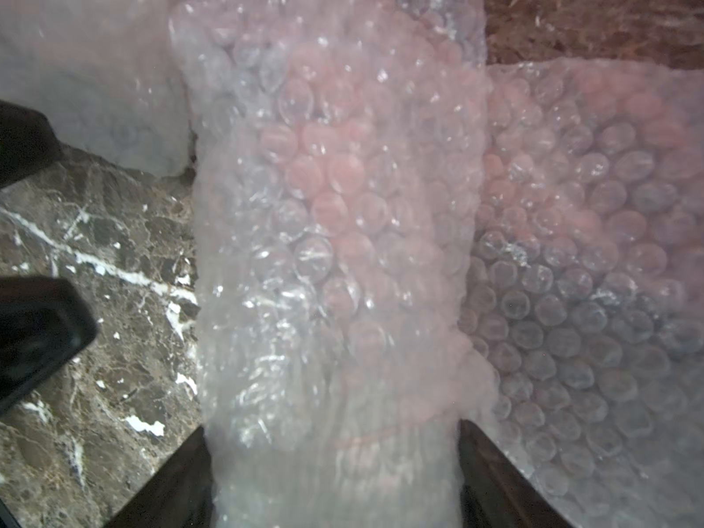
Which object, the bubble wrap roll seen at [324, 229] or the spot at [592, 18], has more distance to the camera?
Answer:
spot at [592, 18]
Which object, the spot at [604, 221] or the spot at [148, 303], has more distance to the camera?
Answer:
spot at [148, 303]
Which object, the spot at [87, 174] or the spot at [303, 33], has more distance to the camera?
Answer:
spot at [87, 174]
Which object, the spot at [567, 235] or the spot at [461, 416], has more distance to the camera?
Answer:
spot at [567, 235]
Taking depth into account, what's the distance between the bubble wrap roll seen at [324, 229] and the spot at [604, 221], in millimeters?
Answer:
100
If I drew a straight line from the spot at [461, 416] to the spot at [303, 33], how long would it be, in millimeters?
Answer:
102
